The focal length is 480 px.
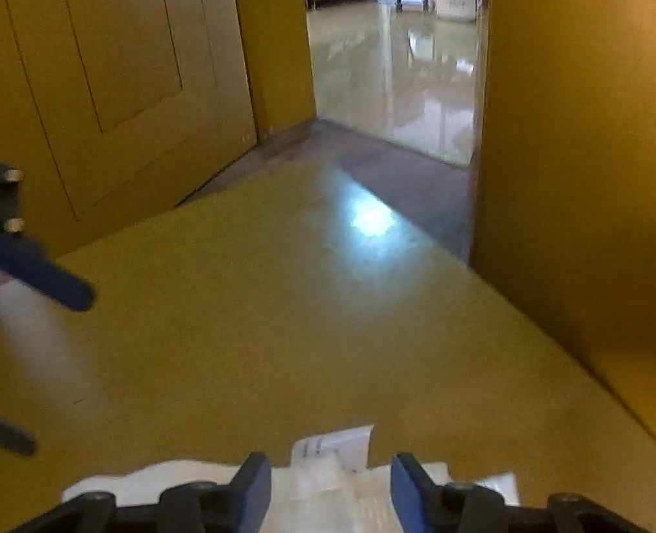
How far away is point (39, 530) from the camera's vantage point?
0.065 meters

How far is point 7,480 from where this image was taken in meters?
0.288

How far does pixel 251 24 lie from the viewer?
1.236 m

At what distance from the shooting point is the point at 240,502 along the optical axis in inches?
3.39

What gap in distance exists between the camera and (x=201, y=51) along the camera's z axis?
1112 mm

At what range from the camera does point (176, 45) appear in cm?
104.0

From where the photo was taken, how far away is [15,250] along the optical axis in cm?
24.1

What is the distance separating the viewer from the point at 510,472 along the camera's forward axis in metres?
0.267
